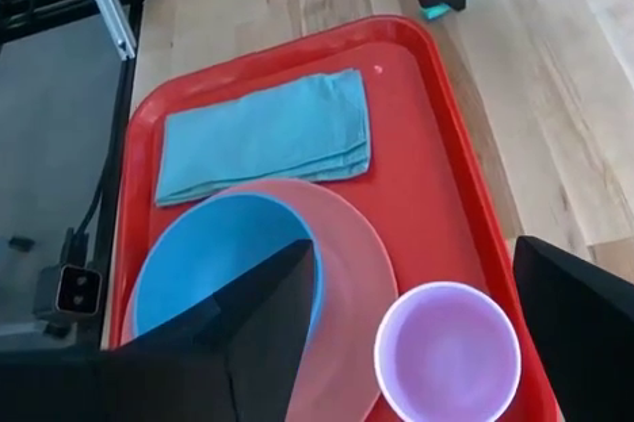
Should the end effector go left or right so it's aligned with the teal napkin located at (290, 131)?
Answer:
left
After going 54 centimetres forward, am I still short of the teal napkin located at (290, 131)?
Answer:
No.
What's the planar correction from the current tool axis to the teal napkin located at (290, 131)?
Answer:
Left by 9.7 centimetres / down by 5.8 centimetres.
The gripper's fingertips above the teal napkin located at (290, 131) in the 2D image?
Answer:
No.
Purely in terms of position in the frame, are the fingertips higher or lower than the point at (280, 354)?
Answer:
Higher.
